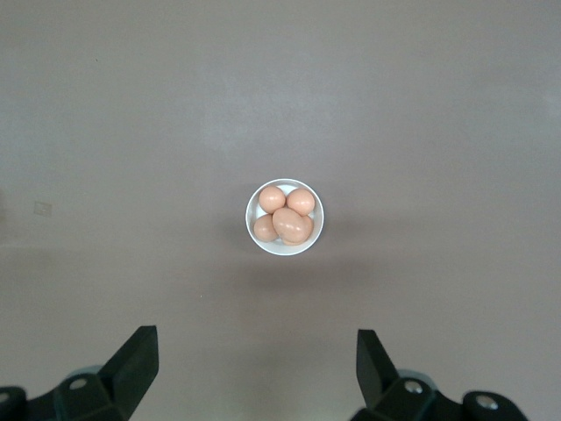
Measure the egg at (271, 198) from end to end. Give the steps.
Physical size ~ 4.1 cm
Opposite edges: (260, 206), (283, 191)
Apparent size = sqrt((283 - 260)**2 + (206 - 191)**2) = 27 px
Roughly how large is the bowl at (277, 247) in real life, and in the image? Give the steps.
Physical size ~ 12.0 cm
Opposite edges: (245, 217), (323, 217)
Apparent size = 323 - 245 = 78 px
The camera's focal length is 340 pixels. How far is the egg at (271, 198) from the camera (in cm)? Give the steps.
Distance from the camera = focal length * physical size / apparent size = 340 * 4.1 / 27 = 51.6 cm
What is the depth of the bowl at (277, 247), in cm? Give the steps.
Distance from the camera = focal length * physical size / apparent size = 340 * 12.0 / 78 = 52.3 cm
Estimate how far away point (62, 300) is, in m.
0.591
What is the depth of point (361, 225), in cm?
56.5
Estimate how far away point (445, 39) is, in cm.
51.9
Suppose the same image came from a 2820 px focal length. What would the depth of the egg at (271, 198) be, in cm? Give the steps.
Distance from the camera = focal length * physical size / apparent size = 2820 * 4.1 / 27 = 428.2 cm
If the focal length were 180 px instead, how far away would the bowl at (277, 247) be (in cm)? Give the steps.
Distance from the camera = focal length * physical size / apparent size = 180 * 12.0 / 78 = 27.7 cm
